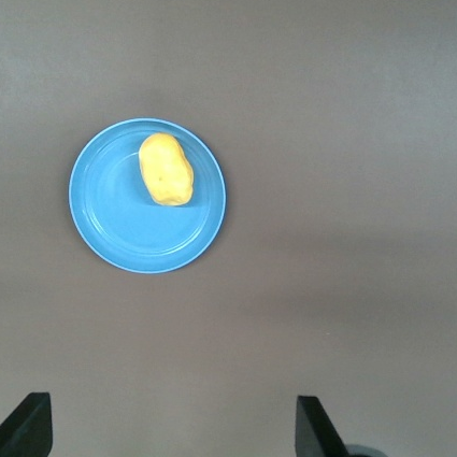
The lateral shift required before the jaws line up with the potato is 3 centimeters left.
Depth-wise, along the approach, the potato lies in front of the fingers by 35 centimeters.
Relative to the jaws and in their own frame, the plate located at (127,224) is 9 centimeters left, 5 centimeters up and 40 centimeters forward.
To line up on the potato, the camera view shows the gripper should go up.
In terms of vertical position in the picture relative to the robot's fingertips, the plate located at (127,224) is further up.
